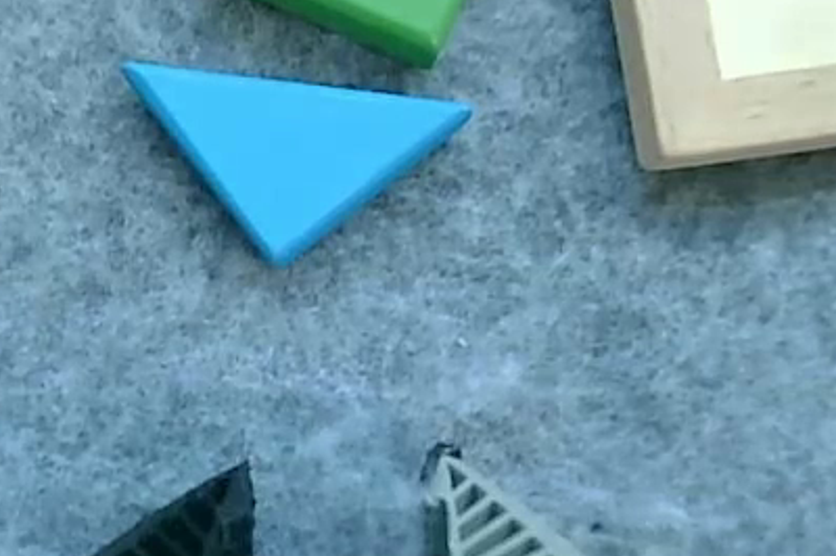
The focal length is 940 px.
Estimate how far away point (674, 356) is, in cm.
12.8
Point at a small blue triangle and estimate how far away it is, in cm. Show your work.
Pixel: (295, 155)
Edge pixels: (275, 264), (297, 81)
Size in the image = √((297 - 275)² + (264 - 81)²) = 184 px
Physical size ≈ 2.4 cm
Distance = focal length × physical size / size in the image = 940 × 2.4 / 184 = 12.3 cm
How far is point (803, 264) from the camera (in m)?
0.129
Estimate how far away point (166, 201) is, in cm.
12.9
